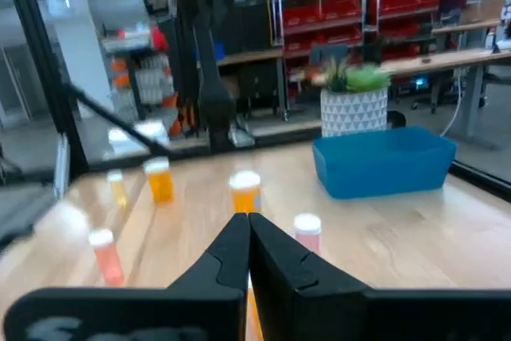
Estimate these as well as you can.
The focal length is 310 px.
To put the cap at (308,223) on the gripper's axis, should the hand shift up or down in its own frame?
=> down
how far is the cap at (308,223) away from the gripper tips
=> ~22.5 cm
